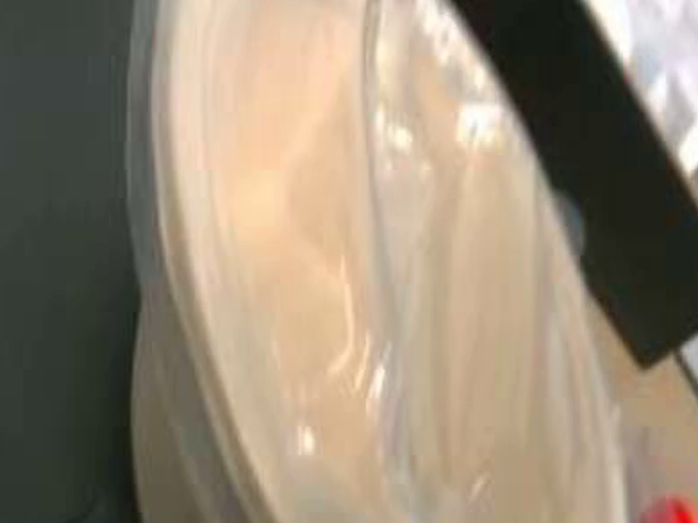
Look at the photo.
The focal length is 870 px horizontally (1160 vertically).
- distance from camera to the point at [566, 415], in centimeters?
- 23 centimeters
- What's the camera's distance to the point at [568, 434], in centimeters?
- 22 centimeters
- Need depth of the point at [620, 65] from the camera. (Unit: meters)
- 0.49 meters
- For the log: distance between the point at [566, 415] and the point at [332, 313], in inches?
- 4 inches
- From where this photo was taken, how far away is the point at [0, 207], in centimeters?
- 20 centimeters
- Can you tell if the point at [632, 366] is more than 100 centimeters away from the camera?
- No
